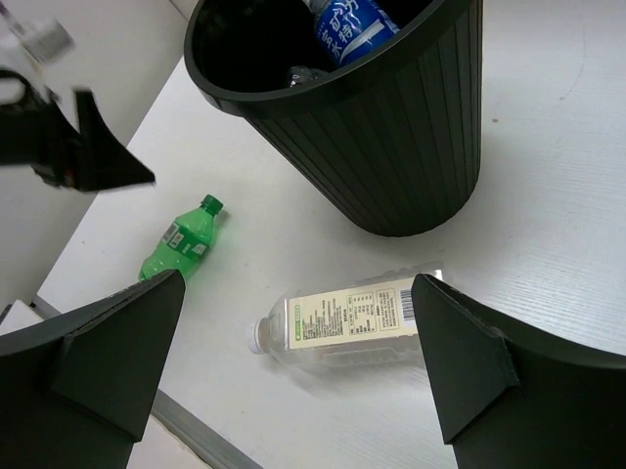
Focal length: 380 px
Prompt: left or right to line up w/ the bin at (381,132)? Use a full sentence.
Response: With the gripper as reference, the bin at (381,132) sits to the right.

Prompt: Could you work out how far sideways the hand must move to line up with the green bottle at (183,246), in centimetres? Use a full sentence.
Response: Lining my fingers up with the green bottle at (183,246) takes a sideways move of 18.4 centimetres to the left.

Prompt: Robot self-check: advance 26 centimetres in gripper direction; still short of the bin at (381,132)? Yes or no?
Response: no

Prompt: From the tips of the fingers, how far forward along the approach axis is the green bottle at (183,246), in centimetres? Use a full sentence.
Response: Projected onto the approach axis, the distance from the fingertips to the green bottle at (183,246) comes to 26.0 centimetres.

